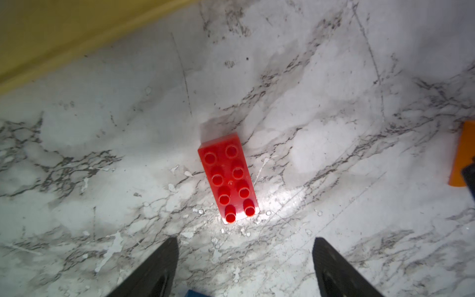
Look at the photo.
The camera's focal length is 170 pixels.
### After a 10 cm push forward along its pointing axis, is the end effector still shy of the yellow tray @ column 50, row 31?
No.

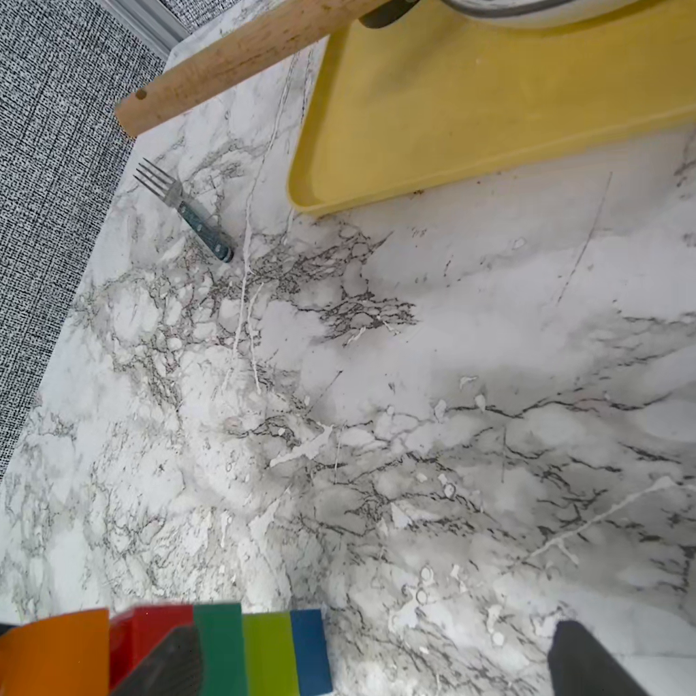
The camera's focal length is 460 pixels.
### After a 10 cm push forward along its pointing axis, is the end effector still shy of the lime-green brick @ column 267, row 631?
No.

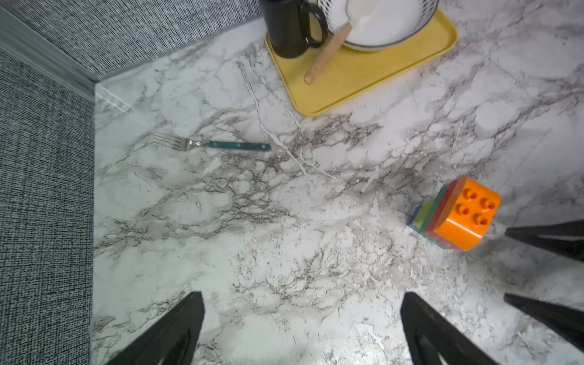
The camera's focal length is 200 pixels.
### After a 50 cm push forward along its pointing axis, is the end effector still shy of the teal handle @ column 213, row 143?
No.

